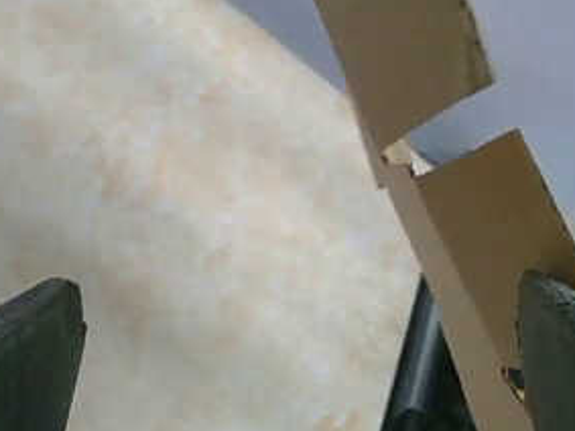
Question: From where the camera stands, is the spot at pixel (521, 59) or the spot at pixel (149, 27) closer? Answer in JSON.
Answer: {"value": "spot at pixel (149, 27)"}

Question: What's the distance from my viewpoint to the spot at pixel (169, 102)? Answer in centimeters. Answer in JSON.
Answer: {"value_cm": 67.8}

Question: What is the distance between the camera and the spot at pixel (529, 21)? Answer in centimeters. Answer in JSON.
Answer: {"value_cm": 81.4}

